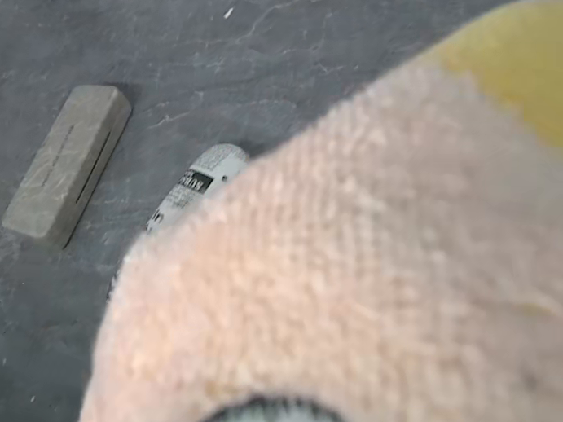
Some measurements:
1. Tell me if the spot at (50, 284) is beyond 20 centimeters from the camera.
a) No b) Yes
b
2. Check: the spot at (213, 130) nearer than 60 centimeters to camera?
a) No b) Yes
b
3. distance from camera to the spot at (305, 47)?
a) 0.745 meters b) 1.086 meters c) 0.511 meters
c
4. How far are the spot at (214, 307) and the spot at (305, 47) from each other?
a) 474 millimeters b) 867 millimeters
a
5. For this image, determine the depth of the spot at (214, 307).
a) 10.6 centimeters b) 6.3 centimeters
b
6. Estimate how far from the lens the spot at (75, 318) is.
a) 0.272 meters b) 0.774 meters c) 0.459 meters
c
